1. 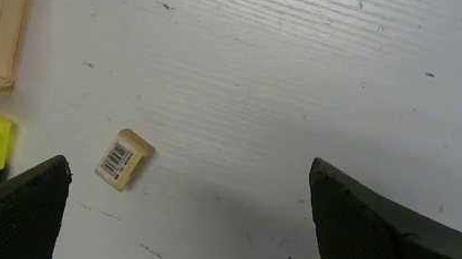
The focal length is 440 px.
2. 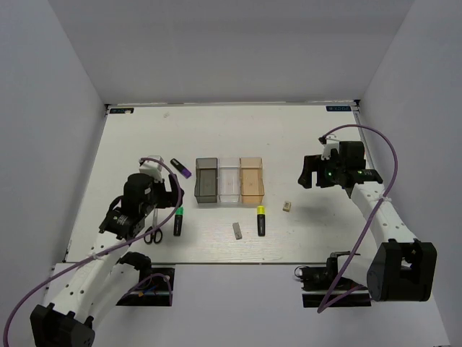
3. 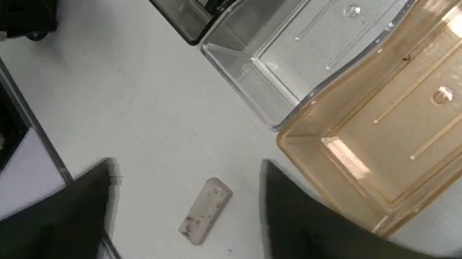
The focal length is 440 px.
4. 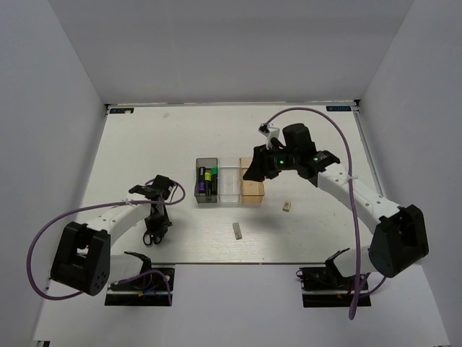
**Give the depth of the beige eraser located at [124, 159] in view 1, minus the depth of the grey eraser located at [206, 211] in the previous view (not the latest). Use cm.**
-8.2 centimeters

